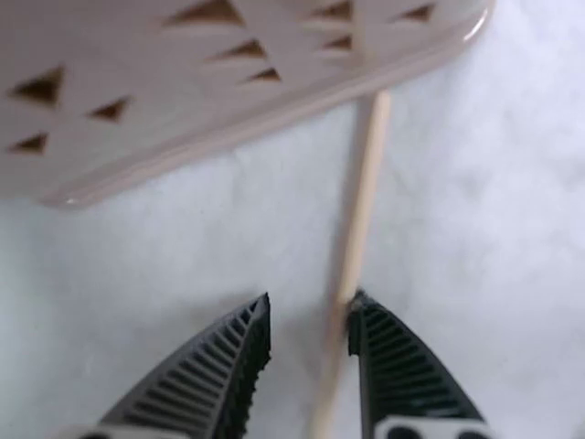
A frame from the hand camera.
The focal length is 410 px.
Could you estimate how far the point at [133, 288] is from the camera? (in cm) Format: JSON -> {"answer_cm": 13.2}
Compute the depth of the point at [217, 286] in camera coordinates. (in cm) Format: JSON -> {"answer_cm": 12.9}
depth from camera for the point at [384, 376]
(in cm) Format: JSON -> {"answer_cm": 9.0}
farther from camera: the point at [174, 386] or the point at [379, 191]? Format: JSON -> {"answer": "point at [379, 191]"}
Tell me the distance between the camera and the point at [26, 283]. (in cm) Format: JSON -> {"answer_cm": 13.5}
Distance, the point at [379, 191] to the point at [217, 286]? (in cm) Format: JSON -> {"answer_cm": 5.7}
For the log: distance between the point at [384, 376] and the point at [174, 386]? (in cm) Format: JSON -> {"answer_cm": 4.5}
